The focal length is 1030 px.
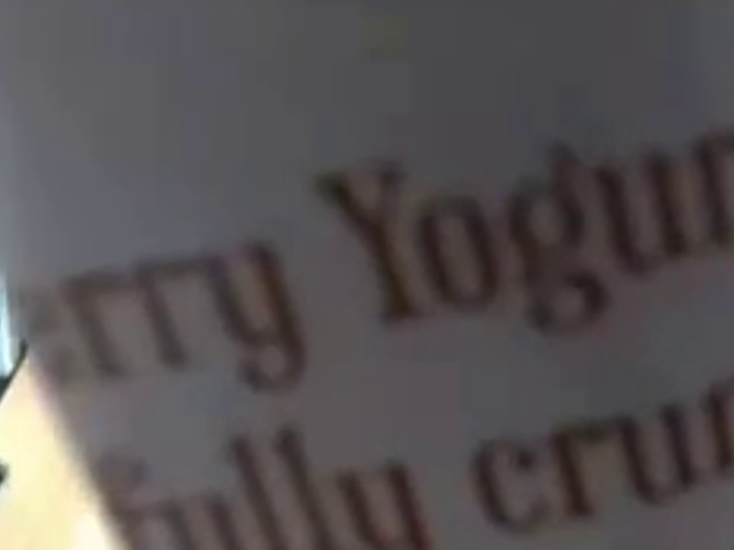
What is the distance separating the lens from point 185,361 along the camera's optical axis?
48 millimetres

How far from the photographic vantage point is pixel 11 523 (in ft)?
1.247

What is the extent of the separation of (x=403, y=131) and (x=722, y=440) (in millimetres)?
20

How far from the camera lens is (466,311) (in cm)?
4.5

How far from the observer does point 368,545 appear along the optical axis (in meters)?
0.048

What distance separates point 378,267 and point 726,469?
0.018 metres

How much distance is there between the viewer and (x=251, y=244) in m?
0.045

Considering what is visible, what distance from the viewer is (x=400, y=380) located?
4.6cm

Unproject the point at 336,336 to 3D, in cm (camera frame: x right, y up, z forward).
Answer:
(-0.1, -0.3, 4.6)

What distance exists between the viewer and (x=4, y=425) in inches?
16.32

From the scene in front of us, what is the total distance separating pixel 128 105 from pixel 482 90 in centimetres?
1.4

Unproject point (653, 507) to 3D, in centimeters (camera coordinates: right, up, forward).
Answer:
(1.3, -1.1, 4.5)

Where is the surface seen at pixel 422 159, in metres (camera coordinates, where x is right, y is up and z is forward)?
(0.002, 0.005, 0.043)

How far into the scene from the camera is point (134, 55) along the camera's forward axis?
0.044 metres

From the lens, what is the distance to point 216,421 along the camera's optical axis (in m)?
0.048
